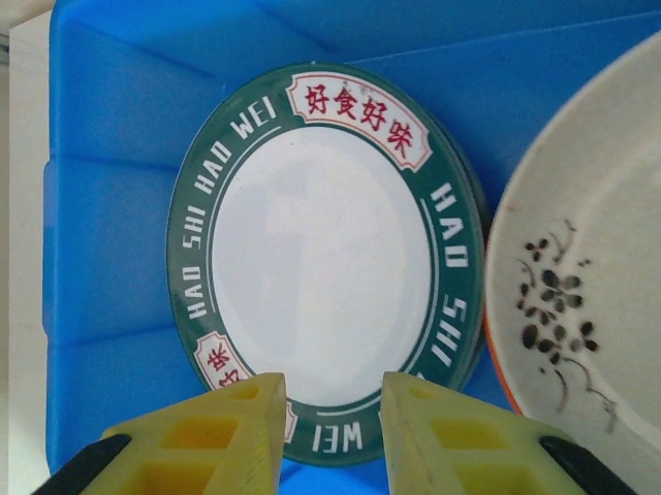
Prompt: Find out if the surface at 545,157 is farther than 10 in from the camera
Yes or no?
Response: No

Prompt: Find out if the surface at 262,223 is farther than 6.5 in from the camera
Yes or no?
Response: Yes

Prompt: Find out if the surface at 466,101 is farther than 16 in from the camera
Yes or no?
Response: No

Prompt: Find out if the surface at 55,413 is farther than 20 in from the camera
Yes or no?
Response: No

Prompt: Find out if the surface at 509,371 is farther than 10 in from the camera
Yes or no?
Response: No

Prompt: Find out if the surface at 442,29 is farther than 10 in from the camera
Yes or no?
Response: No

